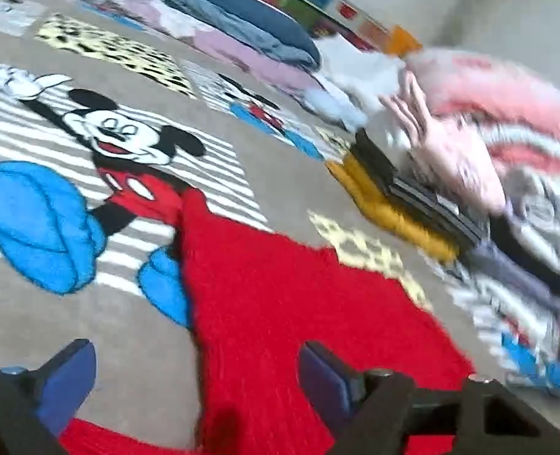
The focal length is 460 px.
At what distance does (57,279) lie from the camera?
0.21 metres

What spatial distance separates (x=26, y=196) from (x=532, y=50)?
6.538 ft

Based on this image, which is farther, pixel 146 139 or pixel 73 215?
pixel 146 139

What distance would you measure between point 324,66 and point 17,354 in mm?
1492

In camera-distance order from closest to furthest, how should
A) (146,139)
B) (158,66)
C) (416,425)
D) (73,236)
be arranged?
(416,425) → (73,236) → (146,139) → (158,66)

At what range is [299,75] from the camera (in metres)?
1.34

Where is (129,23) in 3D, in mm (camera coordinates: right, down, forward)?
(-356, -517, 1016)

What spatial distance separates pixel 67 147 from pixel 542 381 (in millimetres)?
625

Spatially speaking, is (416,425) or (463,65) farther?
(463,65)

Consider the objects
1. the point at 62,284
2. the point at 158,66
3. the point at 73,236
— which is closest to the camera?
the point at 62,284

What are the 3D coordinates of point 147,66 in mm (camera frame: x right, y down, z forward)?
(-214, -271, 706)

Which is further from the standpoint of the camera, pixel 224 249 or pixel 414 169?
pixel 414 169

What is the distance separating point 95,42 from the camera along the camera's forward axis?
2.269 feet

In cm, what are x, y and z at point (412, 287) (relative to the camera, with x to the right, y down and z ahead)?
(15.8, 6.8, 52.1)

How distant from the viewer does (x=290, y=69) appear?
1.34m

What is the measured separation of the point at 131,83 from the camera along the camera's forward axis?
58.3 centimetres

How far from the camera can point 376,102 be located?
1409 millimetres

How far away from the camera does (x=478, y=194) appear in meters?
0.62

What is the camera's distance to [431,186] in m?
0.62

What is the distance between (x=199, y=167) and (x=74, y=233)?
0.21m

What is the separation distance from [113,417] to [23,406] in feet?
0.34

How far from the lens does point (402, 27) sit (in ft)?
6.35

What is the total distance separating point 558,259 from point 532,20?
148.7cm
